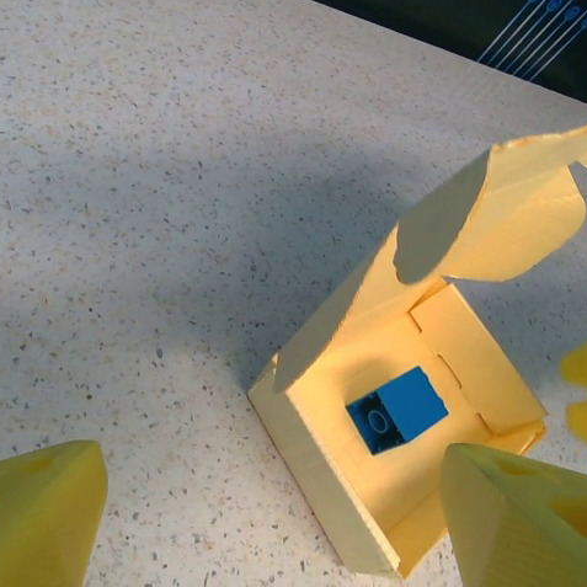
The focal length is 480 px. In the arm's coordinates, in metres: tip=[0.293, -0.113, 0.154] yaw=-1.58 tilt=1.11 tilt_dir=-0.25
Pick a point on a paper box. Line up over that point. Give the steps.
Paper box: at (387, 510)
Going straight down, the gripper lands at: (126, 538)
Error right in the image ~ 0.136 m
Error up in the image ~ 0.021 m
Image right, in the arm's axes = (cos(yaw), sin(yaw)) = (cos(-1.58), sin(-1.58)) = (-0.009, -1.000)
Image up, in the arm's axes = (-sin(yaw), cos(yaw)) = (1.000, -0.009)
Move = error right * image right + error up * image up = 0.136 * (-0.009, -1.000) + 0.021 * (1.000, -0.009) = (0.020, -0.136) m
New position = tip + move = (0.293, -0.113) + (0.020, -0.136) = (0.313, -0.249) m
Length of the move = sqrt(0.020**2 + (-0.136)**2) = 0.137 m
Already lined up (within 0.02 m)? 0.137 >= 0.02, so no
